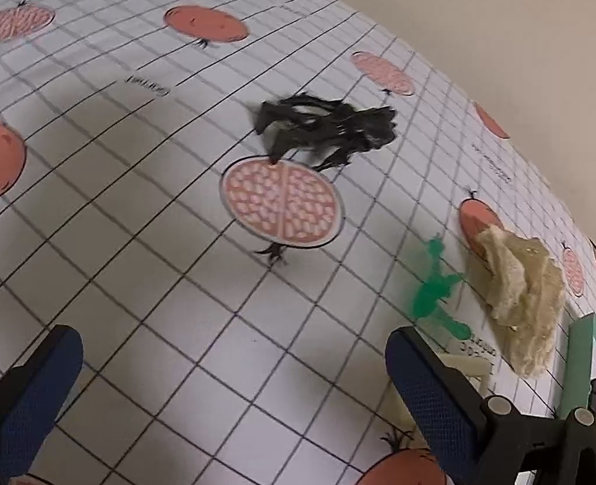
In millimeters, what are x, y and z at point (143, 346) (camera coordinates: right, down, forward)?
(-63, 44, 135)

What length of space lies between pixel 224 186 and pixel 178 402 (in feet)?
0.366

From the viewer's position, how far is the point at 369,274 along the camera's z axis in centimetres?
20.2

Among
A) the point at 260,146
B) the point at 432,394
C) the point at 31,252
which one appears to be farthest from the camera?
the point at 260,146

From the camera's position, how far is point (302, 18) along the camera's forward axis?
0.321m

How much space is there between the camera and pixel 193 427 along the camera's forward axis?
0.423 feet

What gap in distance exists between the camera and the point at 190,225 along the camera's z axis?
6.62 inches

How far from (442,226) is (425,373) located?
7.17 inches

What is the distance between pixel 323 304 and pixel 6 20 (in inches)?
12.51

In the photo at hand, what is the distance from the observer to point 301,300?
0.577 feet

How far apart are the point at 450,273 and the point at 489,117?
28.4 centimetres

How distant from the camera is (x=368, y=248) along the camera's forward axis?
0.689 ft

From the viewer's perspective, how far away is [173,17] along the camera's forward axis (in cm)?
24.2

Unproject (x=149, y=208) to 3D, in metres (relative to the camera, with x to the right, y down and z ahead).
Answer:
(-0.072, -0.016, 0.162)

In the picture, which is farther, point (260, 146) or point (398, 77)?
point (398, 77)

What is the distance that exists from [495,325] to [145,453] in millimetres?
238

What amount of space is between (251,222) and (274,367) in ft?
0.243

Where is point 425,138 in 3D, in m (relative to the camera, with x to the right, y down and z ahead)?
(0.117, -0.090, 0.299)

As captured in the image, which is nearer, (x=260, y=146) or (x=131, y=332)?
(x=131, y=332)

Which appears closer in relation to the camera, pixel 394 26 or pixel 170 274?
pixel 170 274

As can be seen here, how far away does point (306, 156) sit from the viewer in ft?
0.730

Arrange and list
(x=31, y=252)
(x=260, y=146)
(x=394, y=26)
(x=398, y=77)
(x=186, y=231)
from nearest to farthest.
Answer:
(x=31, y=252), (x=186, y=231), (x=260, y=146), (x=398, y=77), (x=394, y=26)

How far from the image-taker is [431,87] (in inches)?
14.15
